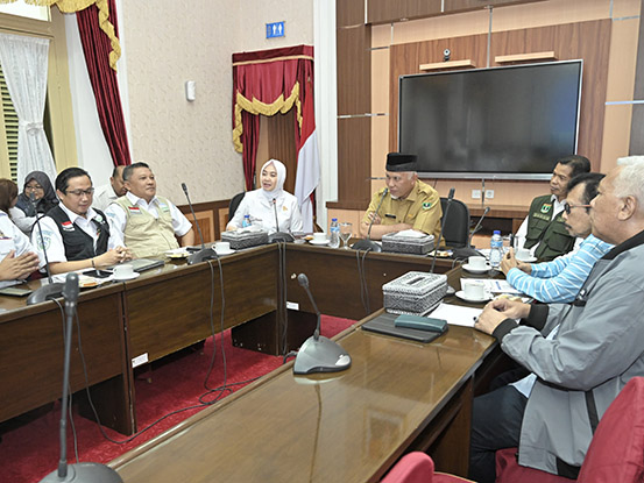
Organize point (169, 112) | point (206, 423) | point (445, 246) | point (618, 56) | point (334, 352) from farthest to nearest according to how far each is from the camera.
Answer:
point (169, 112), point (618, 56), point (445, 246), point (334, 352), point (206, 423)

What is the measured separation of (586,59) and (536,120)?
23.1 inches

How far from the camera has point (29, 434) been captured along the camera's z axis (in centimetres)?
234

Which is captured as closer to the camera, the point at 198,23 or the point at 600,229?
the point at 600,229

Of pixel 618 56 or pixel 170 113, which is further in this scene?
pixel 170 113

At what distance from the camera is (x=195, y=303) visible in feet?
8.72

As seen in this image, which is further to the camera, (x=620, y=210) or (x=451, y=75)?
(x=451, y=75)

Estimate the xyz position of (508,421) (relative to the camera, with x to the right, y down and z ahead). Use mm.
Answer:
(550, 534, 1527)

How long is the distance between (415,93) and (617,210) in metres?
3.79

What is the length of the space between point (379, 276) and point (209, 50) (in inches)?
150

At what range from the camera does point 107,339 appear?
87.7 inches

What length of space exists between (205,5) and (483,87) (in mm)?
2996

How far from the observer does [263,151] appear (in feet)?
19.9

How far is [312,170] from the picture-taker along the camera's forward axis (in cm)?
550

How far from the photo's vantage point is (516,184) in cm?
473

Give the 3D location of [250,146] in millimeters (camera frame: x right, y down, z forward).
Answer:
(-826, -1107, 5886)

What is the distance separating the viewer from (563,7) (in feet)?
14.1

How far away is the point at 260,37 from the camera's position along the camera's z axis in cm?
571

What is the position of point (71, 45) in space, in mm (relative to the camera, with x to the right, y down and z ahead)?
(-2164, -1691, 4336)

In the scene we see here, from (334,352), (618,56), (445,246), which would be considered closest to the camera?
(334,352)

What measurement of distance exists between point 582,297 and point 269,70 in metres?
4.71

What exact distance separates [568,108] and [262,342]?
320 centimetres

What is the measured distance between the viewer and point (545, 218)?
3089 mm
